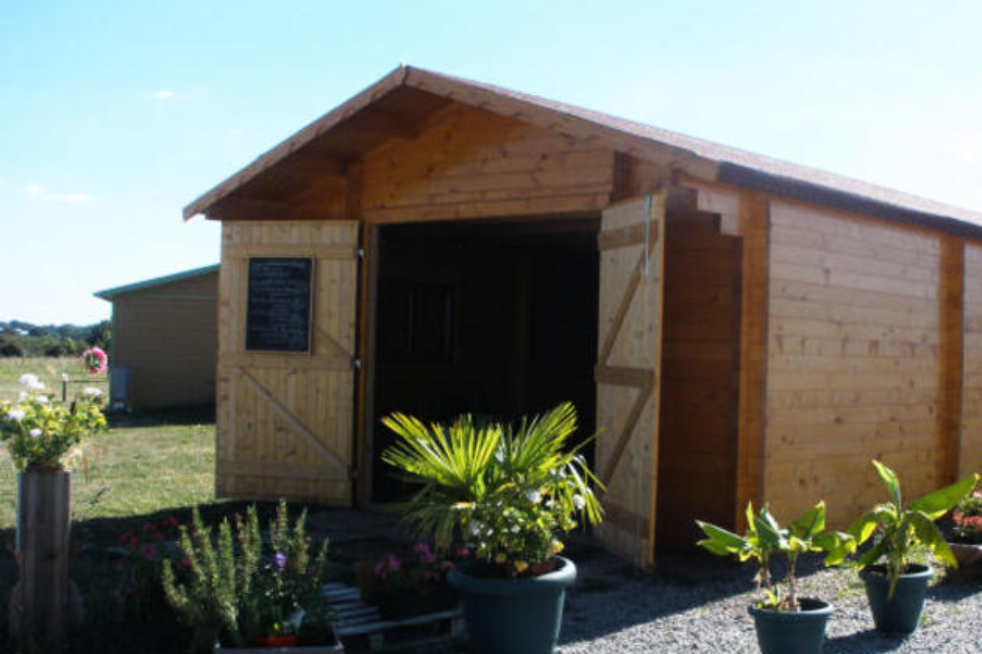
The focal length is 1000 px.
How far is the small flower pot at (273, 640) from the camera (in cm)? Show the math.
Endpoints: (254, 643), (298, 639)
Real size ≈ 18.2 cm
Apparent size = sqrt((298 - 254)^2 + (643 - 639)^2) = 44 px
Depth = focal length * real size / apparent size = 1000 * 18.2 / 44 = 413.6 cm
